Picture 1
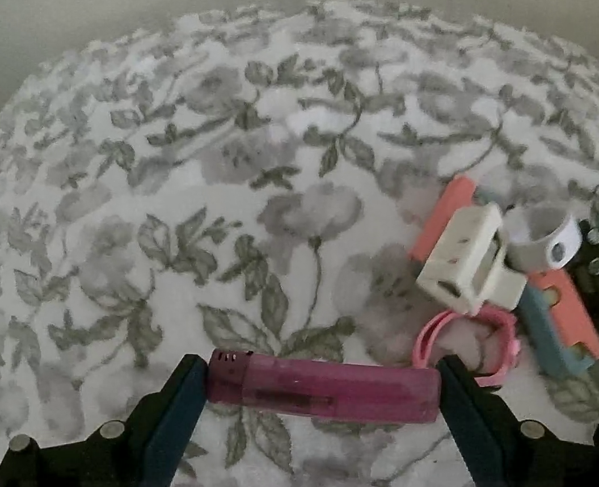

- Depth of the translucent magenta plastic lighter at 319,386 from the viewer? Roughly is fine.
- 4 in
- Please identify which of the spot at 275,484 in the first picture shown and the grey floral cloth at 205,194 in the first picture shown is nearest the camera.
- the spot at 275,484 in the first picture shown
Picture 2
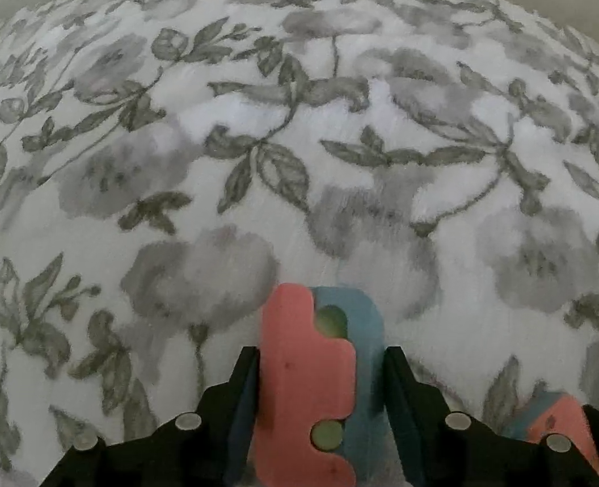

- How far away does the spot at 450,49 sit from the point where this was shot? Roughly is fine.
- 8 in
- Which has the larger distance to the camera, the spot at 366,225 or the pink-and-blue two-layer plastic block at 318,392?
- the spot at 366,225
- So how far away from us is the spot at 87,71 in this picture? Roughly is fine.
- 8 in
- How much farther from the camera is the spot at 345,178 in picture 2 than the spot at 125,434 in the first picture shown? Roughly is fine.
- 3 in
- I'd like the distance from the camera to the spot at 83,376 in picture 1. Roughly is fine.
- 8 in
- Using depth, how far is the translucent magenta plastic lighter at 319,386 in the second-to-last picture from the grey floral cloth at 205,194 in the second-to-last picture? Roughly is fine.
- 7 in
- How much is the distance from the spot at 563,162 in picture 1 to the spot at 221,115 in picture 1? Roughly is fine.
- 12 in
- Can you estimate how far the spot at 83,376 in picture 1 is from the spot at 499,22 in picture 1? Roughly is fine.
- 22 in
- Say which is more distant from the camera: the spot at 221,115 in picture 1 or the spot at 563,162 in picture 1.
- the spot at 221,115 in picture 1
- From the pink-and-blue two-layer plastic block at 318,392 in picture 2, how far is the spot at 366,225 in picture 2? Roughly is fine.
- 3 in
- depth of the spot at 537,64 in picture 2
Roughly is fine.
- 8 in
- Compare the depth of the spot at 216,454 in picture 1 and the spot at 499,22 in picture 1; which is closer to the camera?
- the spot at 216,454 in picture 1
